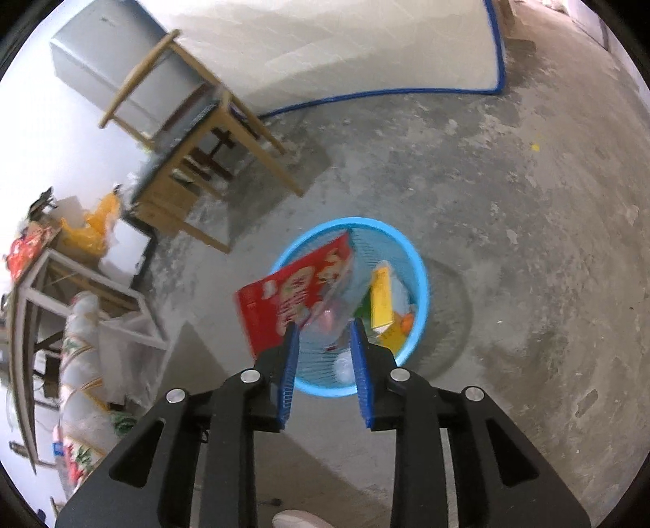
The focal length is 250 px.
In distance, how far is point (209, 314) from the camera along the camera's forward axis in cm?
80.2

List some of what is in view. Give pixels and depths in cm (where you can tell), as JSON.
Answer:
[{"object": "white mattress", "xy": [366, 53]}, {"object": "yellow carton", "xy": [382, 301], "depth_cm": 34.3}, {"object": "red snack bag", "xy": [293, 297], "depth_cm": 32.5}, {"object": "blue mesh basket", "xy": [423, 276]}, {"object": "wooden chair", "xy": [195, 134], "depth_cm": 50.1}, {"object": "grey cabinet", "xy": [94, 77]}]

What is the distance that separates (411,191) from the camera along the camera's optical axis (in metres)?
0.58

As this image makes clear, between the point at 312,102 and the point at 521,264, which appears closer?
the point at 521,264

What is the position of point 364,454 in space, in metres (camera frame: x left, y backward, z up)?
(-0.086, -0.403, -0.383)

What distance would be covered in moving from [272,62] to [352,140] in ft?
1.96

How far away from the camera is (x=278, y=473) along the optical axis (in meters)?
0.46

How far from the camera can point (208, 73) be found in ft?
1.95

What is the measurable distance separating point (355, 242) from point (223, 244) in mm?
623

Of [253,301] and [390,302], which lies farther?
[390,302]

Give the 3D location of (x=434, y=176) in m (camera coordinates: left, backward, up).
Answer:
(-0.286, -0.564, 0.234)

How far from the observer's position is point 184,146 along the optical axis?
0.51 m

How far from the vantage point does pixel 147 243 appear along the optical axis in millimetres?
1328

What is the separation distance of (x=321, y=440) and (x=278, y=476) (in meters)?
0.18

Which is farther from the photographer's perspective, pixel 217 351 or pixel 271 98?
pixel 271 98

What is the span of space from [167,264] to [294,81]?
3.670 ft

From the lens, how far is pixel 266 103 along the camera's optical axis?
3.754ft

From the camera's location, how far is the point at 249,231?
2.808ft
